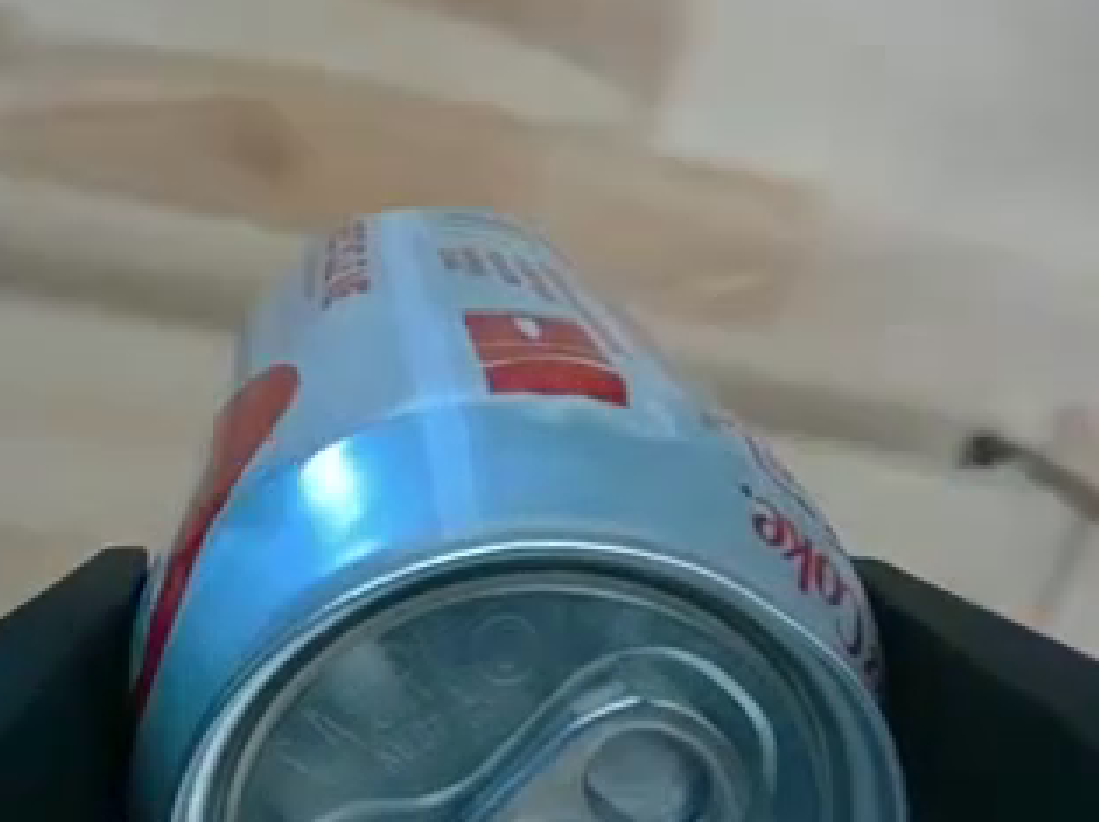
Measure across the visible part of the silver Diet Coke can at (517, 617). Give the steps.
True size ≈ 5.6 cm
Endpoints: (138, 617), (873, 617)
Size in the image = 873 - 138 = 735 px
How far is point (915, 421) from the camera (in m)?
0.331
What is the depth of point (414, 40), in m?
0.289
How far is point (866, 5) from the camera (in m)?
0.291
